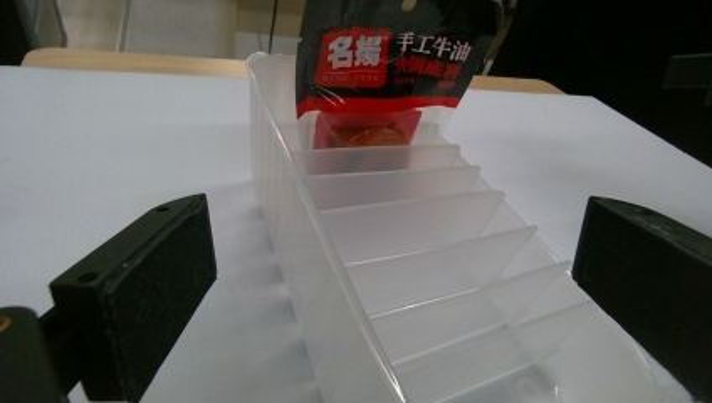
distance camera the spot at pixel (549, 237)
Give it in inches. 11.9 in
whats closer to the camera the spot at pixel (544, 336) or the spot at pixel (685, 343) the spot at pixel (685, 343)
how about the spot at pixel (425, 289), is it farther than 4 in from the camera yes
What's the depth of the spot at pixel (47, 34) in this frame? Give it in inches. 48.7 in
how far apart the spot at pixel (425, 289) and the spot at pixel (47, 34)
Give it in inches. 63.7 in
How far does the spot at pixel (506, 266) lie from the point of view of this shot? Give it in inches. 8.9 in
